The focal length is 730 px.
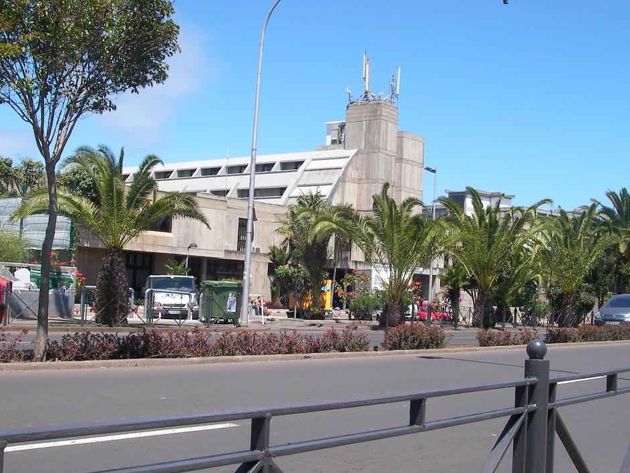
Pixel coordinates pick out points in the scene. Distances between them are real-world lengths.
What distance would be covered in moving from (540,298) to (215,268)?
85.1 ft

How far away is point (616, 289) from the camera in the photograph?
151 feet

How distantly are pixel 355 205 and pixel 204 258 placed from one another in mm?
16158

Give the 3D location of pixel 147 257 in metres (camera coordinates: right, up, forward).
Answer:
(-8.88, -1.14, 38.77)

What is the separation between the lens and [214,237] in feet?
129

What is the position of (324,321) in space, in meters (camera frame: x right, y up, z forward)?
(0.44, -4.02, 34.32)

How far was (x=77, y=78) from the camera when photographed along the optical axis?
39.1 feet

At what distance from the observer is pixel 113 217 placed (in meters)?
20.9

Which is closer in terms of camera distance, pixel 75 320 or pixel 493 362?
pixel 493 362

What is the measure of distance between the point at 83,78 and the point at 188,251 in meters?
26.5

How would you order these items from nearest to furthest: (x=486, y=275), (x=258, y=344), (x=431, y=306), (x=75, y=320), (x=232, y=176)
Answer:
(x=258, y=344)
(x=75, y=320)
(x=486, y=275)
(x=431, y=306)
(x=232, y=176)

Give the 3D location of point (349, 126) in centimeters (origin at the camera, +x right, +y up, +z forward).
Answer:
(265, 835, 5561)

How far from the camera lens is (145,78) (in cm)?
1240

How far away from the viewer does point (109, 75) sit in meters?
12.1

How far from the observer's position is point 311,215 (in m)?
36.4

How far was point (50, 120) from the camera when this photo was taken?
11.9 meters

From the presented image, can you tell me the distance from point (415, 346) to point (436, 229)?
6.33 meters

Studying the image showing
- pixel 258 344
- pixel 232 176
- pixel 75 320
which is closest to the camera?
pixel 258 344

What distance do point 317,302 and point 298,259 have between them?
302cm

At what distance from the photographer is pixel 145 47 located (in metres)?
12.2

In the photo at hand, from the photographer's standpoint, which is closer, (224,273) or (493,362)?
(493,362)

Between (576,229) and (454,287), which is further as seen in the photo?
(454,287)

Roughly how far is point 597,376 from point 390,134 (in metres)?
50.9
